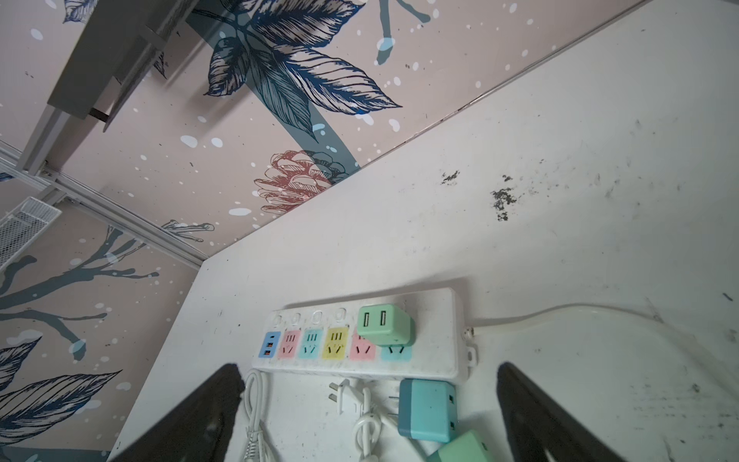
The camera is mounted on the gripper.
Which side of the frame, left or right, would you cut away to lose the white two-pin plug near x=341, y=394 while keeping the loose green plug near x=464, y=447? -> Left.
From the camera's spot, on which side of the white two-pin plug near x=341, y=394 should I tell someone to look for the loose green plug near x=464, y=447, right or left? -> Right.
